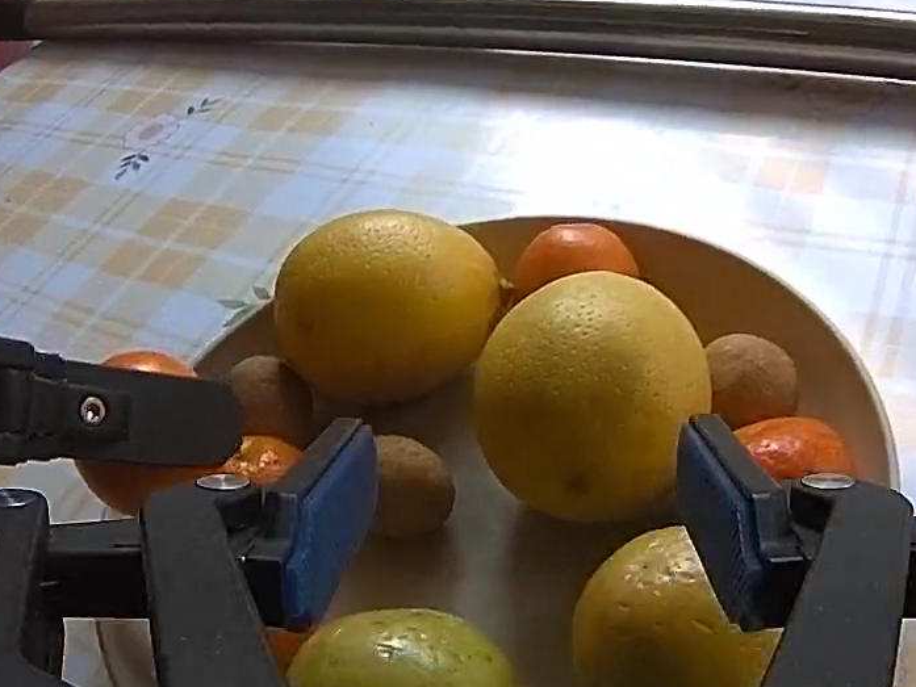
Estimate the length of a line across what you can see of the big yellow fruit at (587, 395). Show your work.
Real span ≈ 5.9 cm
Endpoints: (533, 510), (642, 281)
Span in pixels = √((642 - 533)² + (510 - 281)²) = 254 px
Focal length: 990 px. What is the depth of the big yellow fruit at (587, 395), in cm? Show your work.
Depth = focal length · real span / span in pixels = 990 · 5.9 / 254 = 23.0 cm
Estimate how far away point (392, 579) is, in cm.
23.4
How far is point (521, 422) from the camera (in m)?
0.218
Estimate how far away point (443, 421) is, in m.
0.273
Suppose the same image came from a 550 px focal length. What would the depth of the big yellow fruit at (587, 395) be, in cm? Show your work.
Depth = focal length · real span / span in pixels = 550 · 5.9 / 254 = 12.8 cm
